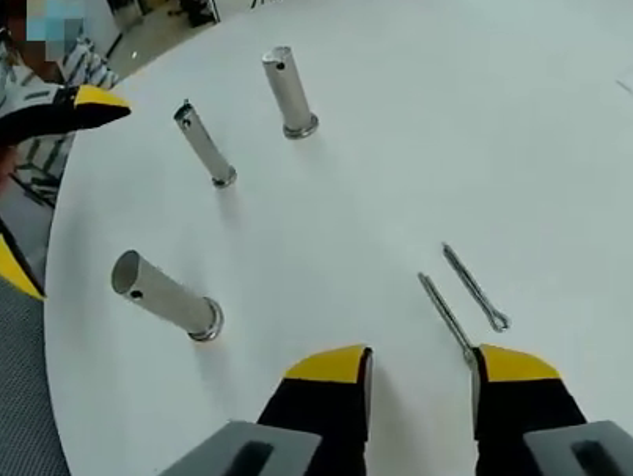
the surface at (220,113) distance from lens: 0.28 m.
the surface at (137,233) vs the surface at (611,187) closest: The surface at (611,187).
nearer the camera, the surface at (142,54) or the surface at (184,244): The surface at (184,244).
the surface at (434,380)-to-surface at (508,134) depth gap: 0.05 m.
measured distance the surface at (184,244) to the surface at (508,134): 0.23 m.
